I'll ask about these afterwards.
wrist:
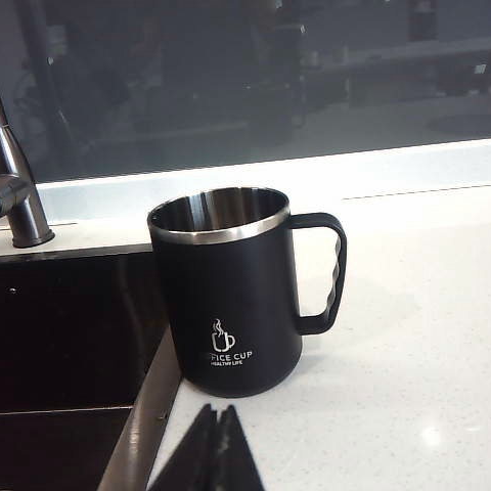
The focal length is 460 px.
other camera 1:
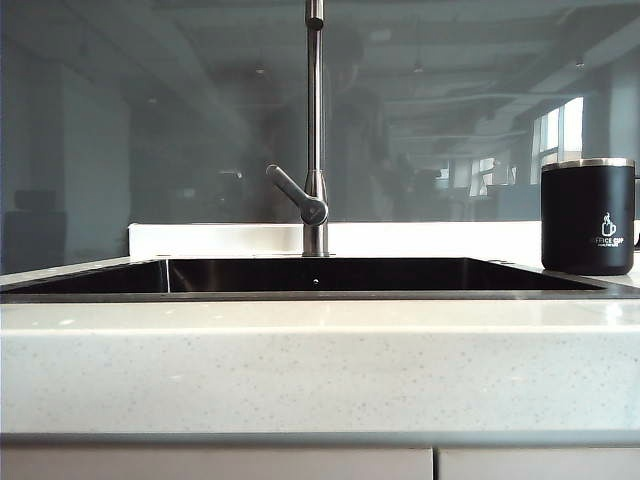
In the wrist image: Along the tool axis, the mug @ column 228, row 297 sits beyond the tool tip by 0.134 metres.
